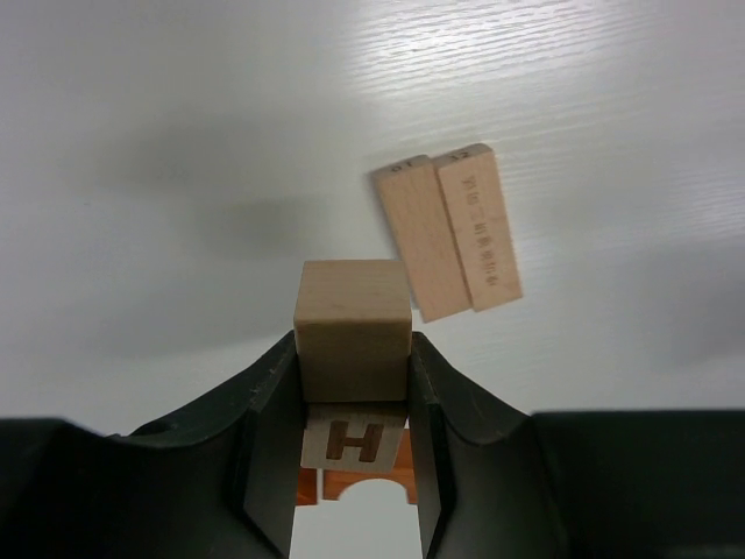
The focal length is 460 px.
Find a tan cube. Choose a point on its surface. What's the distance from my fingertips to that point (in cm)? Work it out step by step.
Where the fingertips would meet: at (356, 337), depth ~ 14.9 cm
Tan cube: at (353, 311), depth ~ 11.3 cm
Ahead = object depth - fingertip depth = 11.3 - 14.9 = -3.6 cm
Right of the fingertips ~ 0.1 cm
Down from the fingertips ~ -1.1 cm
Distance = sqrt(ahead**2 + right**2 + down**2) = sqrt((-3.6)**2 + 0.1**2 + (-1.1)**2) = 3.8 cm
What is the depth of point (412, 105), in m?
0.186
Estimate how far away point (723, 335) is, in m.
0.262
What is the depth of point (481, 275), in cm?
21.1
